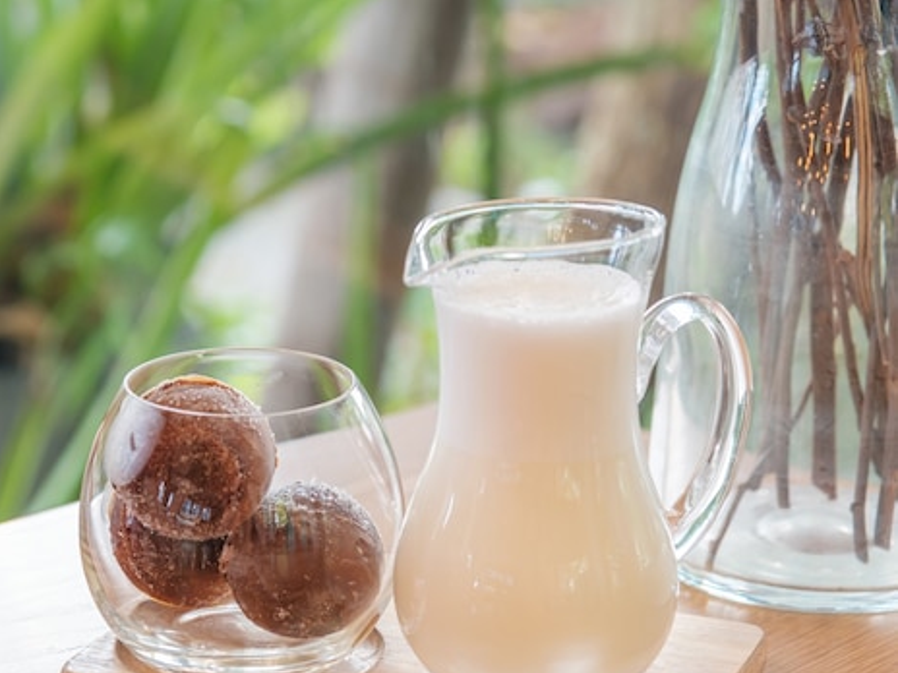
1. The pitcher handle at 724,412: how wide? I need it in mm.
35 mm
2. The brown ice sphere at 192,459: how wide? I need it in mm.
48 mm
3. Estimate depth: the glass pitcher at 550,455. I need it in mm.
834 mm
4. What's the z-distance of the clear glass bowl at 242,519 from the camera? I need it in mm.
851 mm
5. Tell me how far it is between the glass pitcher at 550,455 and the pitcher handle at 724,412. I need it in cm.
9.5 cm
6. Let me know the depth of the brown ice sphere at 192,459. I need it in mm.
844 mm
